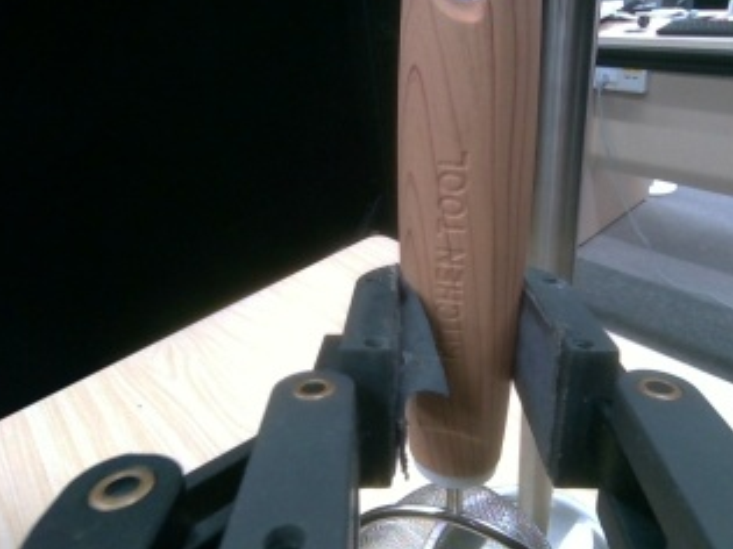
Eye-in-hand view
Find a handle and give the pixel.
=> (459, 226)
